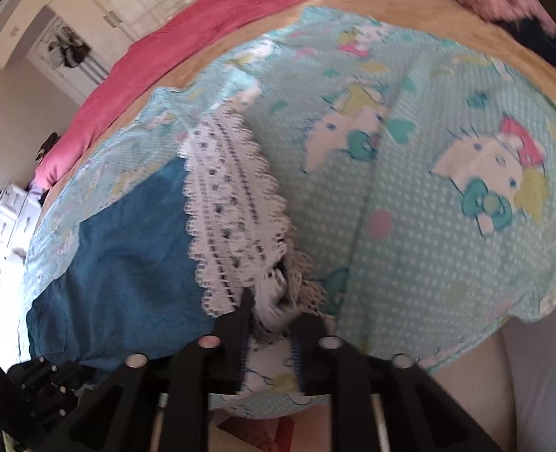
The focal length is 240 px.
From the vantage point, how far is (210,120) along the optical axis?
0.210 metres

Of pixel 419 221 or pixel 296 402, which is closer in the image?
pixel 419 221

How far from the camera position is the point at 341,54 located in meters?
0.241

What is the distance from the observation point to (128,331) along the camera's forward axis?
0.549 ft

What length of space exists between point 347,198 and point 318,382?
0.348 ft

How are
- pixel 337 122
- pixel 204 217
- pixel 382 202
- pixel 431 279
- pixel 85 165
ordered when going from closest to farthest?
pixel 431 279 < pixel 382 202 < pixel 204 217 < pixel 337 122 < pixel 85 165

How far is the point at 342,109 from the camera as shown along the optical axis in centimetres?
18.0

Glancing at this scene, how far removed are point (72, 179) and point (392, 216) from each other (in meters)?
0.838

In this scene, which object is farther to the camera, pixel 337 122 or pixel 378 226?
pixel 337 122

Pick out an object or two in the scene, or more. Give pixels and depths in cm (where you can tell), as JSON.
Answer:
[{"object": "lace hem", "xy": [229, 211]}, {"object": "cartoon-print sheet", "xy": [428, 215], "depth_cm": 11.8}]

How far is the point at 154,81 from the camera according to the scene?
593 mm

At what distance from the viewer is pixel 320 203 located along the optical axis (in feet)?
0.485

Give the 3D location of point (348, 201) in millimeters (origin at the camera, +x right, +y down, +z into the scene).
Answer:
(43, -15, 140)

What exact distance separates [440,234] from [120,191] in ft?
1.263

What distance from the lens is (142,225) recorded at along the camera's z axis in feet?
0.689

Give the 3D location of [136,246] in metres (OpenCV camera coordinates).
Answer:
(-0.137, 0.019, 0.201)

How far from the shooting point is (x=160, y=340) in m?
0.151

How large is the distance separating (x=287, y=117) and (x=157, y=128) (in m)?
0.275
